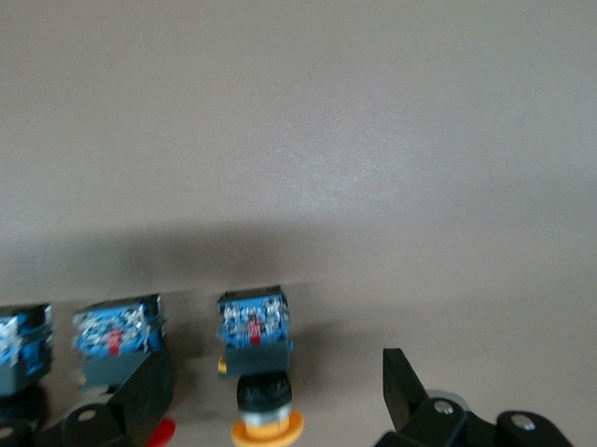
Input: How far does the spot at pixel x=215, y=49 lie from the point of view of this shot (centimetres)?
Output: 20.0 cm
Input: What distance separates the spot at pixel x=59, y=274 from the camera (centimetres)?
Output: 20.0 cm
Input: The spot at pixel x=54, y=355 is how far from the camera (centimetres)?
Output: 20.2 cm
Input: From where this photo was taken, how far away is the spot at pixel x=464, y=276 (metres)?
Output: 0.215 m
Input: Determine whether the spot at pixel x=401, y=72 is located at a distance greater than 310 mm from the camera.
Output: No
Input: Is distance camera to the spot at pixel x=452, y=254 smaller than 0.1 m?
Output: No
